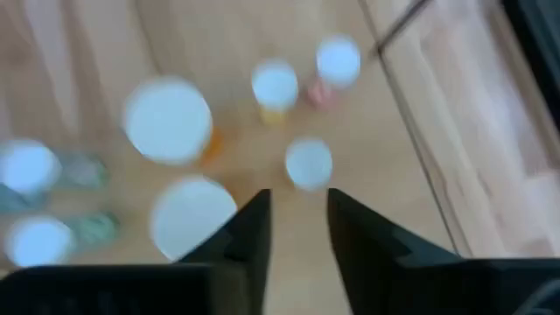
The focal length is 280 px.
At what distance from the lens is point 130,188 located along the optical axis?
213mm

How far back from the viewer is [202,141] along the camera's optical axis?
0.153m

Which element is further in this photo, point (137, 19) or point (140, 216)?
point (137, 19)

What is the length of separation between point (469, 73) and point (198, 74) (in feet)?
0.874

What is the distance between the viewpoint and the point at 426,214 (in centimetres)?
22.1

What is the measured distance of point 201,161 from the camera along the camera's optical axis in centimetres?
21.5

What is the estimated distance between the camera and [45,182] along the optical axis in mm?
153

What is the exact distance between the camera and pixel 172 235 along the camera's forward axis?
147mm

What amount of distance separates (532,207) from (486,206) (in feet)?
0.152

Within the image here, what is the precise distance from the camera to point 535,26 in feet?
0.888

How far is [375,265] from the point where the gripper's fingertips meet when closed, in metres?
0.044

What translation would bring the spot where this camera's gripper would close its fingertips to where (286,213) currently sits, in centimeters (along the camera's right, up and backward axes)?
(-0.3, -2.6, -10.7)

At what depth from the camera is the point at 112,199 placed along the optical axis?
0.693 feet

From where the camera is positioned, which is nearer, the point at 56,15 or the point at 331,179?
the point at 331,179

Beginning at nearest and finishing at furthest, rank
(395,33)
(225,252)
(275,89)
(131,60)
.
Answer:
(225,252), (275,89), (395,33), (131,60)

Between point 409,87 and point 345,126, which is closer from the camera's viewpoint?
point 345,126

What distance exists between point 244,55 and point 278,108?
13.4cm

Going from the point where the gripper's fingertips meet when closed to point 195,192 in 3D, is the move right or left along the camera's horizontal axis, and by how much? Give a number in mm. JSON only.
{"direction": "left", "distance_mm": 53}

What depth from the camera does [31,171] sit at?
15.2 centimetres

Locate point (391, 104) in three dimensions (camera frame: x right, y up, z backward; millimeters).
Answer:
(92, 41, -229)

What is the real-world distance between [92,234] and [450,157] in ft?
1.005

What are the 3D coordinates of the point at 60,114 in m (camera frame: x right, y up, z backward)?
(-0.200, 0.038, -0.261)

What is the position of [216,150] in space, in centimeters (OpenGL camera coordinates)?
(-4.6, 0.3, -21.6)

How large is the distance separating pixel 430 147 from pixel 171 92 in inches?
9.30

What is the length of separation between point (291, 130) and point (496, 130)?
0.210m

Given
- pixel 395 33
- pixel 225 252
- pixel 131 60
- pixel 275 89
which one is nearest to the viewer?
pixel 225 252

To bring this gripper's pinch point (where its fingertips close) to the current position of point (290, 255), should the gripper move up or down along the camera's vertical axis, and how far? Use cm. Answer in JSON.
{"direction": "down", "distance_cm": 5.6}
